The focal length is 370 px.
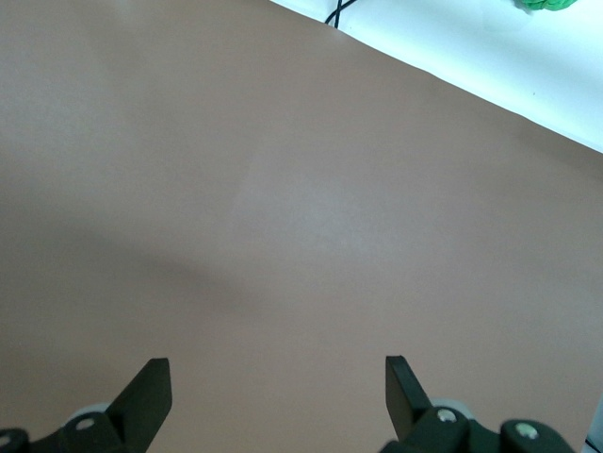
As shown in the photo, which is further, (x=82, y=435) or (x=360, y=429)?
(x=360, y=429)

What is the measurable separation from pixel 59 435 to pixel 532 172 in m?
0.76

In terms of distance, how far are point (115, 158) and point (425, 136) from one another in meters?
0.53

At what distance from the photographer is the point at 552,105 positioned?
667 mm

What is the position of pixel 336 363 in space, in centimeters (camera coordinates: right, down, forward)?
(5.7, 23.4, 62.7)

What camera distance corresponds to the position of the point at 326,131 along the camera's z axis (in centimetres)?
62.2

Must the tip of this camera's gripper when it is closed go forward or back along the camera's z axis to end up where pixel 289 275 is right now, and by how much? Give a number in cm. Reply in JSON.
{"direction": "forward", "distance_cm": 45.5}

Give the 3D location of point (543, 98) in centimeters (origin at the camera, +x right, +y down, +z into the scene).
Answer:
(44.1, -23.8, 66.5)

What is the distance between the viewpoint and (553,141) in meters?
0.66

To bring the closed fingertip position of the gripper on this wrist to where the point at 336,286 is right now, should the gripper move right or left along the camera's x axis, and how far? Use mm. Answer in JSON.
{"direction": "right", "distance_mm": 67}

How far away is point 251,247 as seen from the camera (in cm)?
61.2

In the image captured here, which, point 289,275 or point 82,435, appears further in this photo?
point 289,275

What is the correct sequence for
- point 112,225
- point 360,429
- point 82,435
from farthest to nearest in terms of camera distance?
point 360,429 → point 112,225 → point 82,435

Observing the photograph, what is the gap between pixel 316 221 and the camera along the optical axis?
0.62m

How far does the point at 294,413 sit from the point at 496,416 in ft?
1.21

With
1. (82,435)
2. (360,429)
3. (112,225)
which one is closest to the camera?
(82,435)

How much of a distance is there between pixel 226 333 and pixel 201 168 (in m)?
0.28

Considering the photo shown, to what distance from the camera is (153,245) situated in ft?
1.96

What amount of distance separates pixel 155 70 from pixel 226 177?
0.21 metres

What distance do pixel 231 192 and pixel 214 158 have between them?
0.206 feet

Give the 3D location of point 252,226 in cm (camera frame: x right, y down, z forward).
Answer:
(-8.5, -0.2, 61.2)

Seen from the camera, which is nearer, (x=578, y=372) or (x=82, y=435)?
(x=82, y=435)

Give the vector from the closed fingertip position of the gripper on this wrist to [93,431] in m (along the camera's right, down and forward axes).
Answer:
(-0.047, -0.004, -0.064)

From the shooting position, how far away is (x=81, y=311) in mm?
585

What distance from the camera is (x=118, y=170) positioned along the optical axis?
1.939ft

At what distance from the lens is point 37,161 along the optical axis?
578 millimetres

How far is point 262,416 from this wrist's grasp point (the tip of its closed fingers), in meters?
0.52
